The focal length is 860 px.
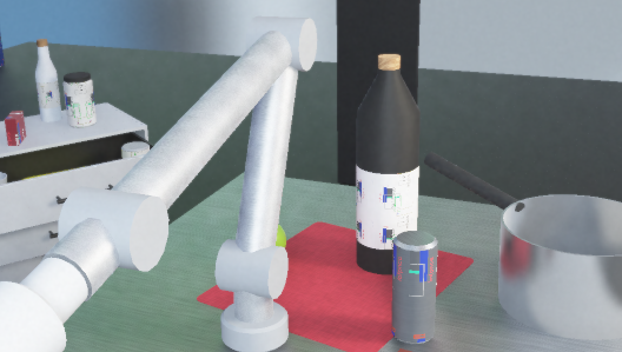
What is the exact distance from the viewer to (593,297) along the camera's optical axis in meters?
1.061

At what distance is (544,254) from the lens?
1065 mm

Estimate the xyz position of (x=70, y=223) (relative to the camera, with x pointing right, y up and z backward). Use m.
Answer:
(-0.200, -0.039, -0.700)

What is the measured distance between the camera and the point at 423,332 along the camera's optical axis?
1.064 meters

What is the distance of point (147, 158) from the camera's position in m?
0.776

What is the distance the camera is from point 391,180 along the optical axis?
1.199 metres

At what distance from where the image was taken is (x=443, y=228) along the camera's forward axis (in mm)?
1404

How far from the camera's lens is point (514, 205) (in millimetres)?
1196

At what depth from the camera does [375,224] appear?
122.7 centimetres

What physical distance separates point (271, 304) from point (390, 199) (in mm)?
251

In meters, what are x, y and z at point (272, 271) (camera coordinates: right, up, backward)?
(-0.046, -0.114, -1.024)

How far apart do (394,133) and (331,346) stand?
303mm

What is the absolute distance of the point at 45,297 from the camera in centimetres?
62.5

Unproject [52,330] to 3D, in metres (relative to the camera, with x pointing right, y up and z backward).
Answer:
(-0.186, -0.111, -0.606)

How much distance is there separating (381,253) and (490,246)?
201 millimetres
